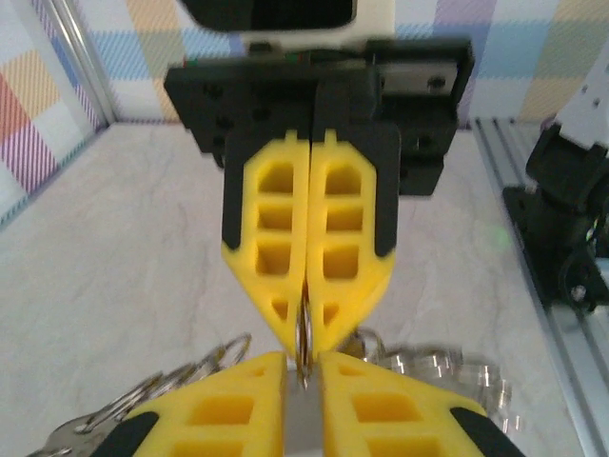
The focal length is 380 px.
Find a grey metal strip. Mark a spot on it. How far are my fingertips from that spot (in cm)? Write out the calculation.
Where the fingertips would meet: at (302, 371), depth ~ 9.3 cm
Grey metal strip: at (64, 18), depth ~ 66.0 cm
Ahead = object depth - fingertip depth = 66.0 - 9.3 = 56.7 cm
Right of the fingertips ~ -42.0 cm
Down from the fingertips ~ -41.2 cm
Total distance = sqrt(ahead**2 + right**2 + down**2) = sqrt(56.7**2 + (-42.0)**2 + (-41.2)**2) = 81.7 cm
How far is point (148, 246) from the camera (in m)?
0.503
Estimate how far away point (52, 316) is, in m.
0.428
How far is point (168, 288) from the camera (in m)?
0.447
